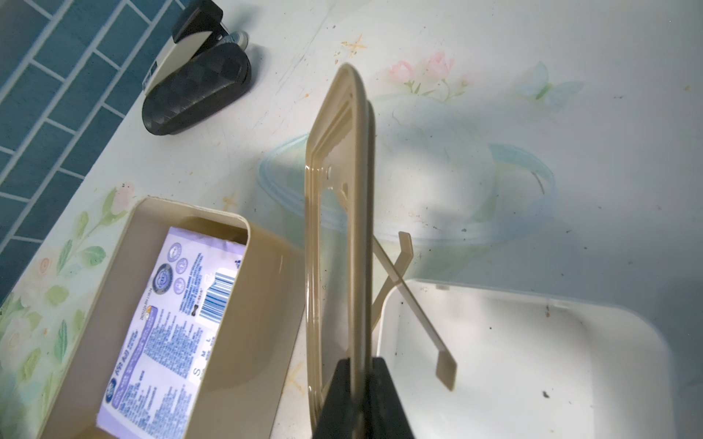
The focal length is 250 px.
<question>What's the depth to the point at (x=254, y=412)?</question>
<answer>17.9 cm</answer>
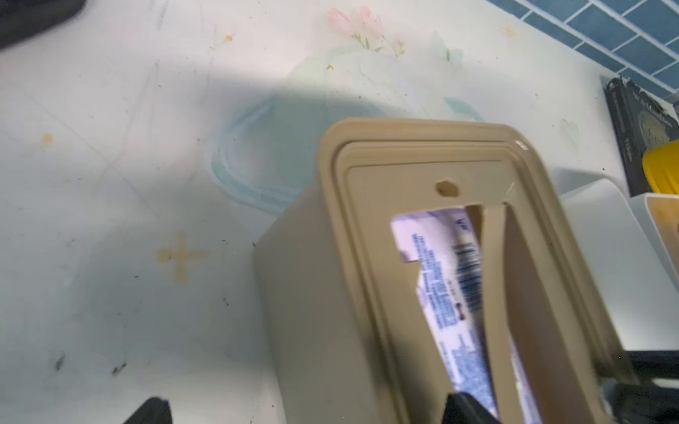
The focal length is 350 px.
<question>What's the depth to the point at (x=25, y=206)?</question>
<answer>14.2 cm</answer>
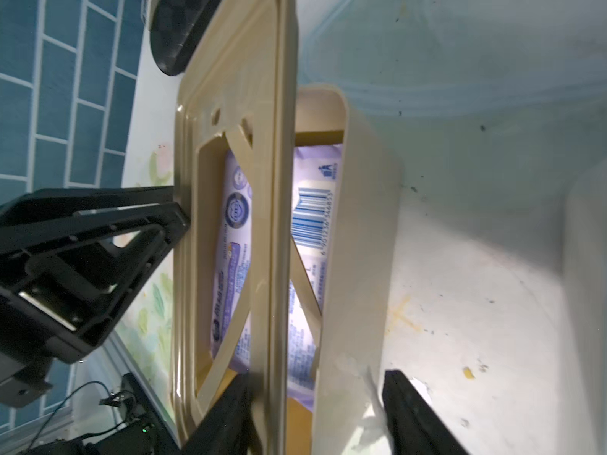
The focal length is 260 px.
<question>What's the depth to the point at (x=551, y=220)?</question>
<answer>13.2 cm</answer>
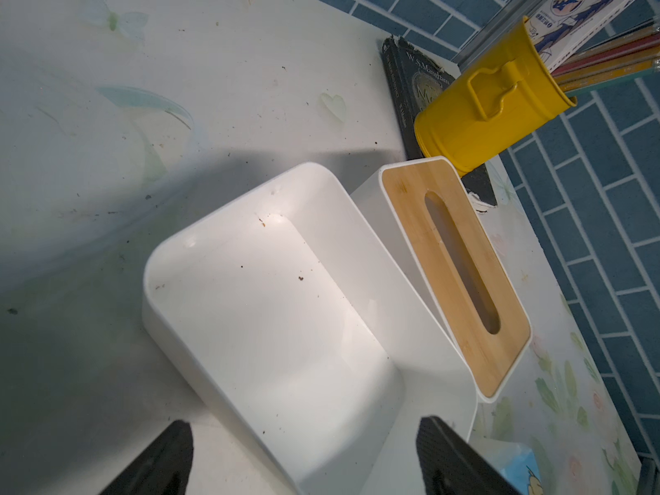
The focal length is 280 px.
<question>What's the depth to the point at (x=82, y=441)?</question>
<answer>10.9 cm</answer>
